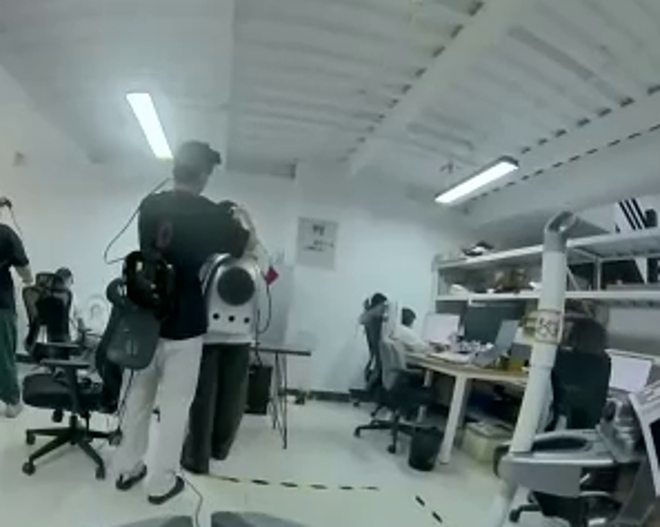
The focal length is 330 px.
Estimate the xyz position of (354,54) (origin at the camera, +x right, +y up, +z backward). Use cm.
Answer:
(28.8, 175.8, -281.0)

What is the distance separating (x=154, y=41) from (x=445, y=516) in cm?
409.4

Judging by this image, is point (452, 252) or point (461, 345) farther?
point (452, 252)

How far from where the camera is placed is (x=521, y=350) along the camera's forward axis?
357.3 cm

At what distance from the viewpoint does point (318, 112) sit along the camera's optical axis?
3710mm

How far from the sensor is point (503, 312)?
11.509 ft

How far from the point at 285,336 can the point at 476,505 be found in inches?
115.05

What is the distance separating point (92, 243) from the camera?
3.837 metres

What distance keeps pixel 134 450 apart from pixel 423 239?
15.604ft

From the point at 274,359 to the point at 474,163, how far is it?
3586 millimetres

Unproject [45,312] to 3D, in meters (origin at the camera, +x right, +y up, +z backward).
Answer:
(-2.758, -0.382, -2.485)

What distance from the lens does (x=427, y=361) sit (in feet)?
10.919

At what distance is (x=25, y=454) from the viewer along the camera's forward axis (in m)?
1.278

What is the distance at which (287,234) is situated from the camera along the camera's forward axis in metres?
4.641

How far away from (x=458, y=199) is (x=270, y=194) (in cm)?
290.9

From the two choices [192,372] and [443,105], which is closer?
[192,372]

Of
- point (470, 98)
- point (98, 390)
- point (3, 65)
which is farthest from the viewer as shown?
point (470, 98)

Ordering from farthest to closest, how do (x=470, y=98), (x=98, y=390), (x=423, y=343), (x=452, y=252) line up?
(x=452, y=252) > (x=423, y=343) > (x=470, y=98) > (x=98, y=390)

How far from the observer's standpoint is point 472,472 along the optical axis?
254.2cm

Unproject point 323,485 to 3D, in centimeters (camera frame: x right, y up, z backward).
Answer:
(3.9, -144.7, -195.3)

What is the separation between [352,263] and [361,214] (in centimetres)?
71.8

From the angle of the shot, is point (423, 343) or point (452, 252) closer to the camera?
point (423, 343)

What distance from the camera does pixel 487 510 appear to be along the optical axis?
1925 millimetres
